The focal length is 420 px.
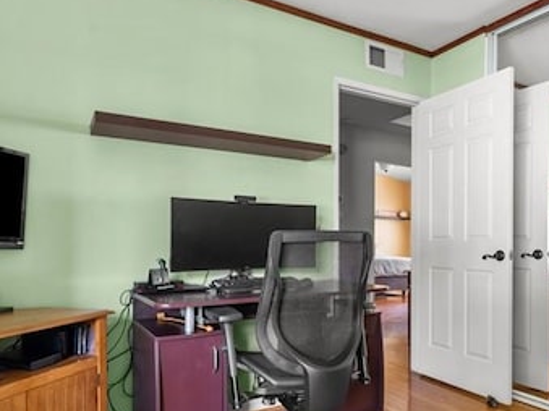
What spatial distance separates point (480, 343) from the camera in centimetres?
264

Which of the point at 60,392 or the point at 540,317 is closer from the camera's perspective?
the point at 60,392

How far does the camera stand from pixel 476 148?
2.83m

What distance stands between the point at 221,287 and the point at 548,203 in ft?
7.37

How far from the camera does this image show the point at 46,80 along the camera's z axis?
2362 millimetres

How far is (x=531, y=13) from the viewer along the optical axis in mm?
2836

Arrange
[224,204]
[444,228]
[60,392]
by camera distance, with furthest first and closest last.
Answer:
[444,228]
[224,204]
[60,392]

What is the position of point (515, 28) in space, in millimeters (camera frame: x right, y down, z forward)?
(1750, -1261, 3026)

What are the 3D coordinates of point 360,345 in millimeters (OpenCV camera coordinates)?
(410, 666, 1894)

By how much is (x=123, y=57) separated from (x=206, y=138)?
62 cm

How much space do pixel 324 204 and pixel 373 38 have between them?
1.36 metres

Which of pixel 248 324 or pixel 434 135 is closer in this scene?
pixel 248 324

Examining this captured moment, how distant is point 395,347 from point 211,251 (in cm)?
264

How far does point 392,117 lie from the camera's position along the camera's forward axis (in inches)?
212

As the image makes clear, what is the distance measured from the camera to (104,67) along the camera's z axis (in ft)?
8.19

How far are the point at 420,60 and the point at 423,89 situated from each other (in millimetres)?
240

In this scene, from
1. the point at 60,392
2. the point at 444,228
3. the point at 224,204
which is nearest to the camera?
the point at 60,392

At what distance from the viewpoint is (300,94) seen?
3010 millimetres

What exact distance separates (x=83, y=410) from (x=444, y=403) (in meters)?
2.12

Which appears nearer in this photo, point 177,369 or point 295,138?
point 177,369

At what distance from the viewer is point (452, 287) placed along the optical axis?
2.92 metres

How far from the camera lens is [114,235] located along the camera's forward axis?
2410 mm

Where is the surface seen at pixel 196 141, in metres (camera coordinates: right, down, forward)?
(-0.42, -0.35, 2.55)
